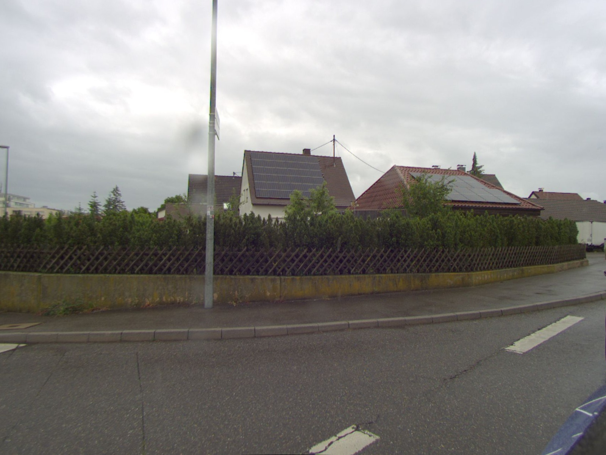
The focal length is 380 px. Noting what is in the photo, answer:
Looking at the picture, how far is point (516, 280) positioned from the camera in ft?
34.0

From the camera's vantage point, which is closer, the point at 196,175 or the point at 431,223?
the point at 431,223

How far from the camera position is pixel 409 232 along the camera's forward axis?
8.86 metres

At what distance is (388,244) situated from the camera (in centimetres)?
895

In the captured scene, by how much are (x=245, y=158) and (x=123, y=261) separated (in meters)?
26.8

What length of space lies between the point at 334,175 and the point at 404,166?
40.2 ft

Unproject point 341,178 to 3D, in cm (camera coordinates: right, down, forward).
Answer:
(347, -435, 3435)

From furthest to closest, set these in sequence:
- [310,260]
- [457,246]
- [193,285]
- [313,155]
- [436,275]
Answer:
[313,155] > [457,246] > [436,275] > [310,260] > [193,285]

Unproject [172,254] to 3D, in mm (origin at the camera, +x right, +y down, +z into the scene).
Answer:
(-2758, 543, 7803)

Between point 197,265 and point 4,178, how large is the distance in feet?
93.2

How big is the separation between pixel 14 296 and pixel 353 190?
28.3 meters

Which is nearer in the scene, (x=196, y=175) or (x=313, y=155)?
(x=313, y=155)

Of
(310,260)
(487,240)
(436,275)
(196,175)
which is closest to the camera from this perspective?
(310,260)

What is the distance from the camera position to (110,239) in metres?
8.05

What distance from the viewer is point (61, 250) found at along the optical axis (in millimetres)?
7651

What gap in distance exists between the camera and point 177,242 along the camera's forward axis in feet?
25.8

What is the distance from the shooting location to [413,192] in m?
14.7

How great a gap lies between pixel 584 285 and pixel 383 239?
5144mm

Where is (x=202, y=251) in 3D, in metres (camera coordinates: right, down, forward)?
(-2.11, 0.48, 7.79)

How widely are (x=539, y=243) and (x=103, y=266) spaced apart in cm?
1308

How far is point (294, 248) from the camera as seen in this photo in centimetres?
818

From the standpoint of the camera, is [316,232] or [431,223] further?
[431,223]

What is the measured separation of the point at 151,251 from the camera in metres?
7.73
